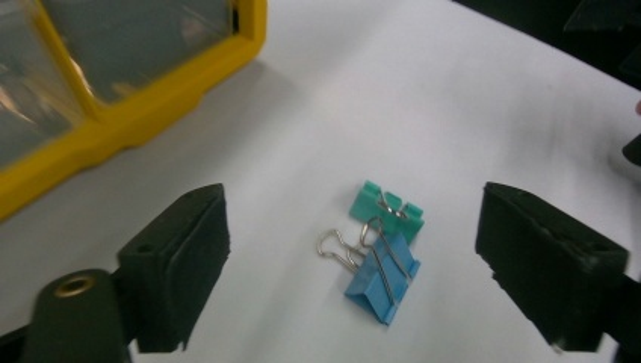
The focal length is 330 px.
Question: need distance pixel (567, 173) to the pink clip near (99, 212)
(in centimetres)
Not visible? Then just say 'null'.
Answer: null

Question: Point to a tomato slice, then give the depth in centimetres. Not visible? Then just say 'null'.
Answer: null

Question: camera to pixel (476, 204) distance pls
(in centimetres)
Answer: 22.8 cm.

